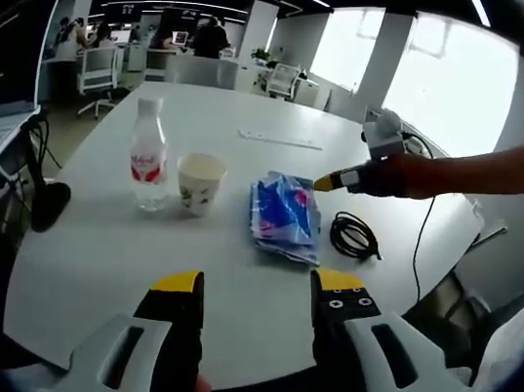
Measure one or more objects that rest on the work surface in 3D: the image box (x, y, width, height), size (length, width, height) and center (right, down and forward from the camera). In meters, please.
1. blue plastic packet: [251, 172, 69, 93], [0.181, 0.130, 0.047], [0.048, 0.027, 0.350] m

